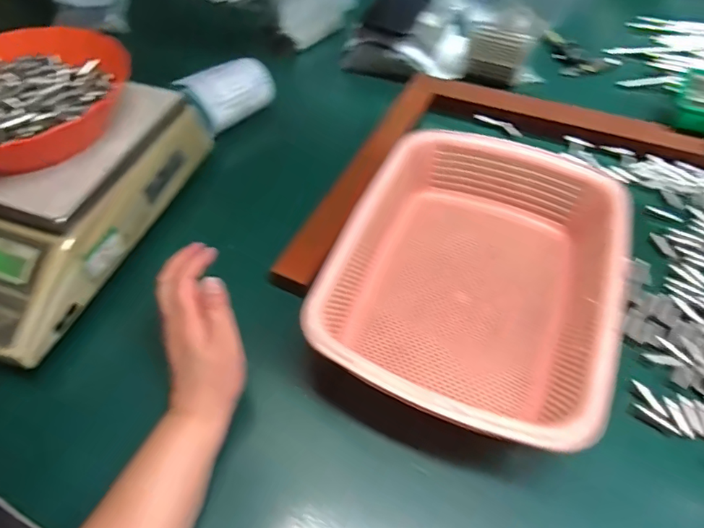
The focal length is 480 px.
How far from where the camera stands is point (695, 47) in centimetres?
78.4

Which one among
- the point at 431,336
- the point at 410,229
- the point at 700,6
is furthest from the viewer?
the point at 700,6

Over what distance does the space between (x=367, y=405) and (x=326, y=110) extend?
48.1 centimetres

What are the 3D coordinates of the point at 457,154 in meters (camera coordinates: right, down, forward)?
(0.109, -0.114, 0.511)

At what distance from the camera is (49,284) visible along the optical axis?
1.276 feet

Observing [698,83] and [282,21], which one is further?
[282,21]

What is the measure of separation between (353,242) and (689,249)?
1.169 ft

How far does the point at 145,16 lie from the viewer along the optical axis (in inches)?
33.05

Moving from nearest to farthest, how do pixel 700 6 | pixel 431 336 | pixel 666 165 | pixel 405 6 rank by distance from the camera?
pixel 431 336 < pixel 666 165 < pixel 405 6 < pixel 700 6

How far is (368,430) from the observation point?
457 mm

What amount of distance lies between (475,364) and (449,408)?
0.104 m

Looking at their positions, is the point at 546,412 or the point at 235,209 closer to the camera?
the point at 546,412

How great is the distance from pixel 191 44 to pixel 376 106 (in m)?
0.356

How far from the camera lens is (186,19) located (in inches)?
33.20

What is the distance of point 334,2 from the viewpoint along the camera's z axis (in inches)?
31.29

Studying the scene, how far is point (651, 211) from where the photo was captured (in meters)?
0.558

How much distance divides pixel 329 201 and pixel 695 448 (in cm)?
37.4

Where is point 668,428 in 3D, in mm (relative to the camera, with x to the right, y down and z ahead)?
(246, 128, 407)

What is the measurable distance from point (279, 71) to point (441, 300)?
18.23 inches

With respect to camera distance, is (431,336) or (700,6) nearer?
(431,336)

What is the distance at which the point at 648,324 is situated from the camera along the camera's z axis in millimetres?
464

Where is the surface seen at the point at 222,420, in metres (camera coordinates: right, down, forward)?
(-0.097, 0.115, 0.355)

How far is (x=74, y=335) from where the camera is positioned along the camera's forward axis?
0.541m
